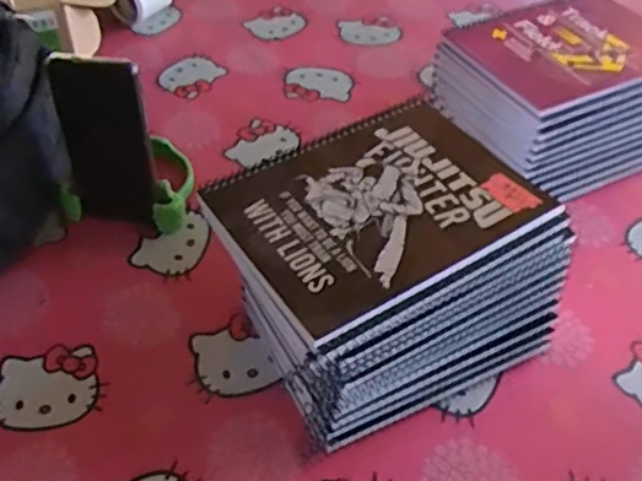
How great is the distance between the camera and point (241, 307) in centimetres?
58.1

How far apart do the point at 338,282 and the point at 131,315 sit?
228mm

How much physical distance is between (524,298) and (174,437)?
27.3 cm

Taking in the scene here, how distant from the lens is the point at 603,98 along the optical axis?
1.983ft

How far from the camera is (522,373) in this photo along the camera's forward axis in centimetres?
54.3

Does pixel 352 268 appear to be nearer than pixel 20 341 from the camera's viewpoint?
Yes

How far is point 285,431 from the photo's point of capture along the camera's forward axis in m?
0.50

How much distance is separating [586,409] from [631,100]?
282 mm

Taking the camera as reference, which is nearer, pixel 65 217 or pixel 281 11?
pixel 65 217

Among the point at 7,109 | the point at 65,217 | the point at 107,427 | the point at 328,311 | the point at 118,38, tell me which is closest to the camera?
the point at 328,311

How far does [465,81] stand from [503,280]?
0.26 m

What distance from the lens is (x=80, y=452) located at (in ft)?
1.61

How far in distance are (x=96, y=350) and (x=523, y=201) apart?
34.6 centimetres

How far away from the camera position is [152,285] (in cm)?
59.5

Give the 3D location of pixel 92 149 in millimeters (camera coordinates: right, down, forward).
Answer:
(-201, -80, 600)

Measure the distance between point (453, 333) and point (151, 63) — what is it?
0.56 m

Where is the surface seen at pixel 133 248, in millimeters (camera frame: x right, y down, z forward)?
(-171, 7, 624)

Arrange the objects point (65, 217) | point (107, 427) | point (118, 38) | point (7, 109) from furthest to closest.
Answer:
point (118, 38)
point (65, 217)
point (7, 109)
point (107, 427)

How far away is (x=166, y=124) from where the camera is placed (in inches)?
31.24

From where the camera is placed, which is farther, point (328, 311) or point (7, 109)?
point (7, 109)

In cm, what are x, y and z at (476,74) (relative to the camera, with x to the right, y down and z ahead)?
(14.7, -15.7, 65.4)

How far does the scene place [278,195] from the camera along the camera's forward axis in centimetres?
46.3

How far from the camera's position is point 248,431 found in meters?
0.51
